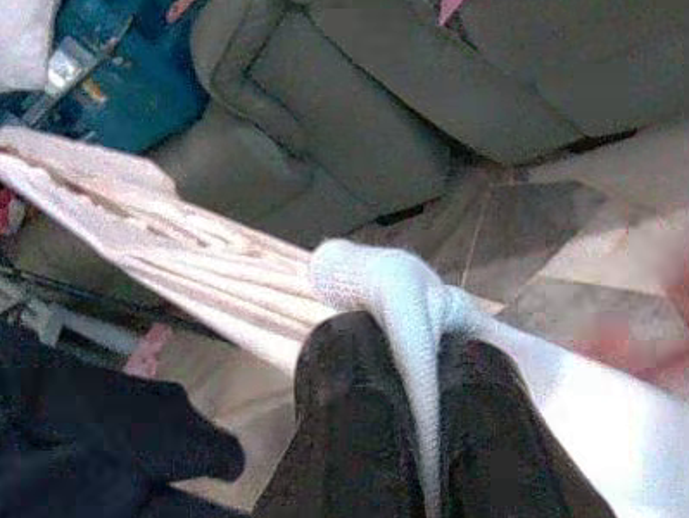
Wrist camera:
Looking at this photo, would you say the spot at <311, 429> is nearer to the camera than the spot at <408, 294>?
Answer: yes
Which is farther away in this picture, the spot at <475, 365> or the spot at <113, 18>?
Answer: the spot at <113, 18>
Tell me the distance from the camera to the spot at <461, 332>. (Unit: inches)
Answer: 3.5 inches
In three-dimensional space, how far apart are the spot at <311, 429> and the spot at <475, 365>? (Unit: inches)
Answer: 0.8 inches
